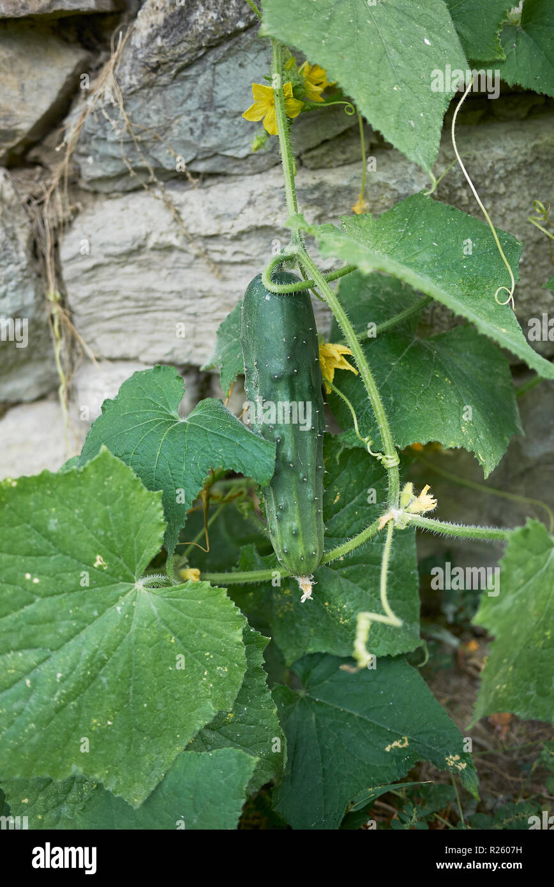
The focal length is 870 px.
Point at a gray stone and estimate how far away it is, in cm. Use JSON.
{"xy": [172, 268], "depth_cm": 58.3}
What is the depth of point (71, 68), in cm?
54.7
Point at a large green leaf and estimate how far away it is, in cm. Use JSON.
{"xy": [342, 574], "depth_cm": 50.3}
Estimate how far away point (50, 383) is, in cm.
64.2
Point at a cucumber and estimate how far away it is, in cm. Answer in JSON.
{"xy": [288, 399], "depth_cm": 44.0}
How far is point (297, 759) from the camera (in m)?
0.485
